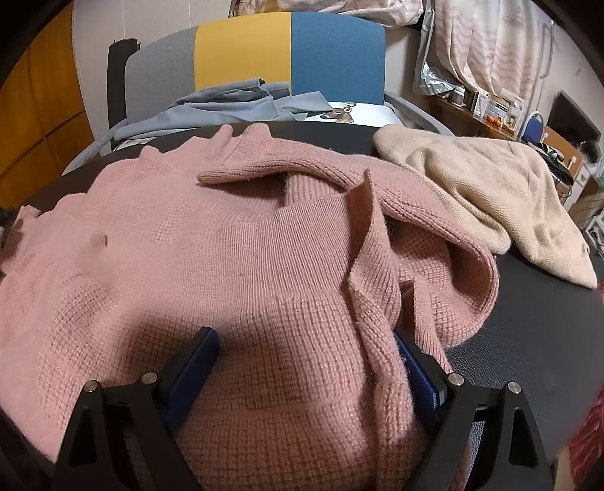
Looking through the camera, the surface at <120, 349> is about 88 millimetres away.
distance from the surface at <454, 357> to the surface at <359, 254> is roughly 103 millimetres
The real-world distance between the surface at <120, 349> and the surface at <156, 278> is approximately 52 millimetres.
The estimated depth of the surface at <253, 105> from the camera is 620 millimetres.
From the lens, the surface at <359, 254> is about 106 millimetres away.
